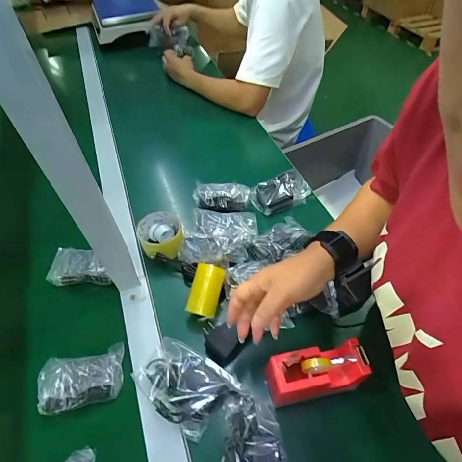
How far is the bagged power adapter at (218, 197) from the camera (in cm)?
67.9
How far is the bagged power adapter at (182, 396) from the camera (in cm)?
45.6
